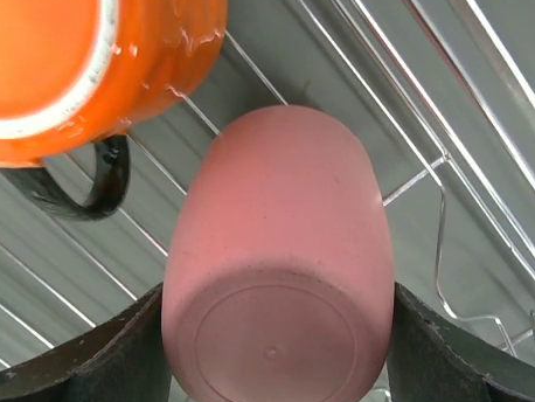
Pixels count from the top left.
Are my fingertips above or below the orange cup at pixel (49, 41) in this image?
Below

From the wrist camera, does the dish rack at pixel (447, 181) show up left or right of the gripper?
Right

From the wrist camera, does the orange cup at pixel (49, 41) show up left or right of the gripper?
Left

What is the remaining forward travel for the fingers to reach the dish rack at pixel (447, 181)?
Roughly 8.7 centimetres

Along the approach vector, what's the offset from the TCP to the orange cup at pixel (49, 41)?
Roughly 1.8 centimetres

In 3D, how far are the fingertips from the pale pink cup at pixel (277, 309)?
Roughly 4.7 centimetres

